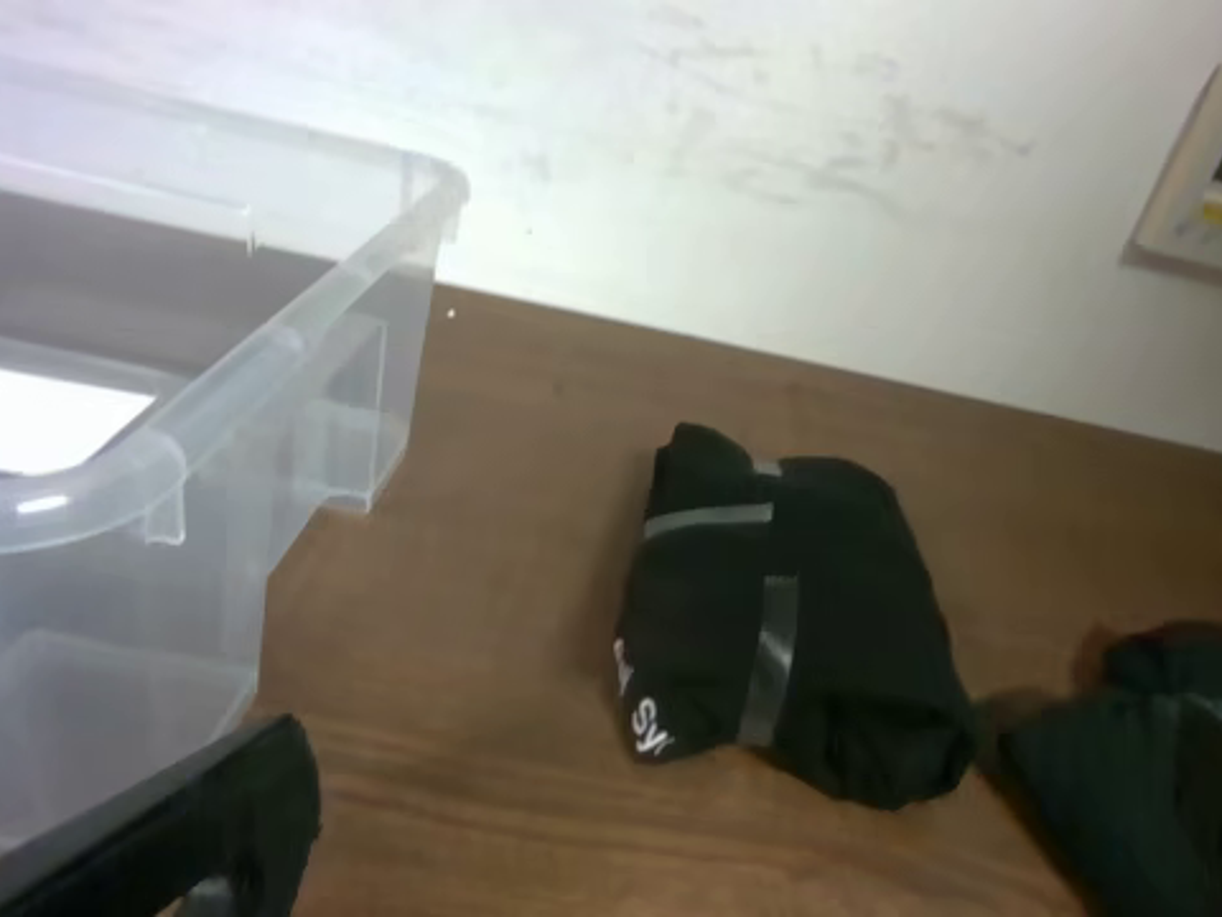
**Question:** If you push the black garment at x=864, y=724 toward the centre of the photo, on which side of it are you, left or right?
**Answer:** Right.

**Question:** If this photo were rotated 180 degrees, would the black garment at x=864, y=724 end up left of centre?
**Answer:** Yes.

